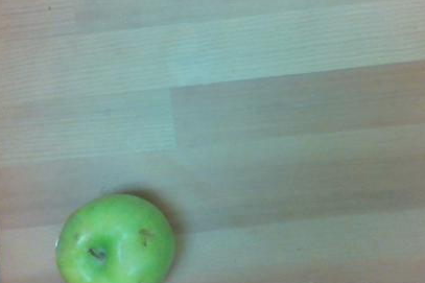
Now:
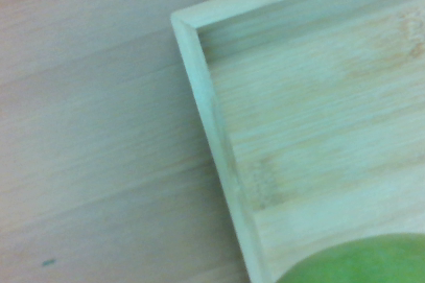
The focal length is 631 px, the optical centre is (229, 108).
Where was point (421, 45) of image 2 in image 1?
out of view
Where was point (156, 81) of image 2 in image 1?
out of view
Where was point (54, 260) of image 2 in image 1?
out of view
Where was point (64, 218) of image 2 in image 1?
out of view
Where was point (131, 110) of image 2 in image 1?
out of view
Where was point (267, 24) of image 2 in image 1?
out of view
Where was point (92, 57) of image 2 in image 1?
out of view
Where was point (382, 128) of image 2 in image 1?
out of view
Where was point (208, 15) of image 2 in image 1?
out of view
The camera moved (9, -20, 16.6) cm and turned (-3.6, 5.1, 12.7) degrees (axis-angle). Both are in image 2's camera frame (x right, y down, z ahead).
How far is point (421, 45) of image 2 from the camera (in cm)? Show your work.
Match in image 1: out of view, so can't triangulate
Depth ~ 27.9 cm
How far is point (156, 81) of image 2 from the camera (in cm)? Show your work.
Match in image 1: out of view, so can't triangulate
Depth ~ 27.4 cm
